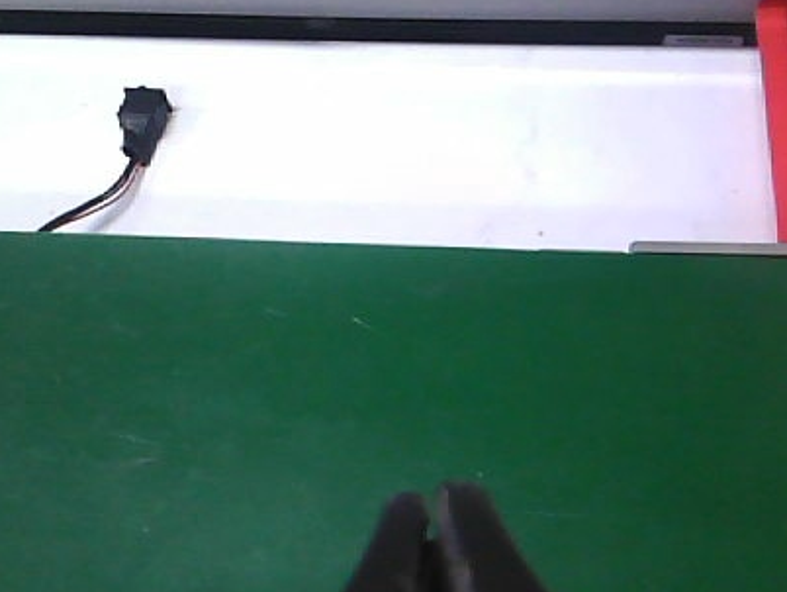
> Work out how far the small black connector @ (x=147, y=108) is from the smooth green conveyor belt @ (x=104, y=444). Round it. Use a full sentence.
From the small black connector @ (x=147, y=108) to the smooth green conveyor belt @ (x=104, y=444) it is 0.21 metres.
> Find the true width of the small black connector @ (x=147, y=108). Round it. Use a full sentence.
From the image, the width of the small black connector @ (x=147, y=108) is estimated at 0.02 metres.
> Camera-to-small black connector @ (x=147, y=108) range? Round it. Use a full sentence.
Along the camera's viewing axis, the small black connector @ (x=147, y=108) is 0.47 metres out.
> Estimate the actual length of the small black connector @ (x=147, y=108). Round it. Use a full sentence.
The longest visible dimension of the small black connector @ (x=147, y=108) is 0.04 metres.
